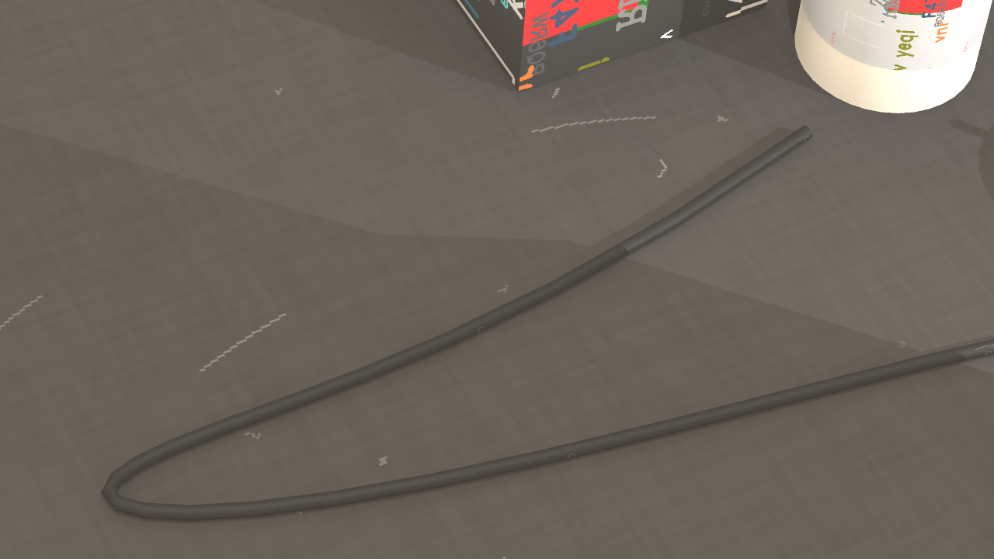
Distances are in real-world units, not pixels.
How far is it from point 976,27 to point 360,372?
175 mm

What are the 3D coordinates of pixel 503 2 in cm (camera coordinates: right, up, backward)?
(0.2, 6.7, -70.3)

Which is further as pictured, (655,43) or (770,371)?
(655,43)

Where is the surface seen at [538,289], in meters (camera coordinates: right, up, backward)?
(0.010, -0.002, -0.669)

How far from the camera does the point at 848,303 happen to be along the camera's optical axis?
2.218 feet

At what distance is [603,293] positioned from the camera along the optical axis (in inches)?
26.54

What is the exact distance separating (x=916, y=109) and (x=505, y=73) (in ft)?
0.331

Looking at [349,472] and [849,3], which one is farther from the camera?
[849,3]

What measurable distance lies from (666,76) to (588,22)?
0.027m

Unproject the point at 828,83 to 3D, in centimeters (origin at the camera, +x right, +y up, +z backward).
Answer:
(8.1, 4.8, -71.7)

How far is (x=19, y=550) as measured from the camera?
62.0 centimetres

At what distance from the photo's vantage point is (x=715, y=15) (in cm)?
72.9

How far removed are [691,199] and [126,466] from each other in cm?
15.1

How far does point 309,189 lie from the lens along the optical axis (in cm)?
69.0

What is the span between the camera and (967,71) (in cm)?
71.7

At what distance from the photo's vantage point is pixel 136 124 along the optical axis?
0.701 meters

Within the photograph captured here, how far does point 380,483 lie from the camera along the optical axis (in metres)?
0.632

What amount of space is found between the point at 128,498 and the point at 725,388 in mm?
136

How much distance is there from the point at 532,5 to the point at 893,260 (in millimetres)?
104

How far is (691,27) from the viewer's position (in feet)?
2.389
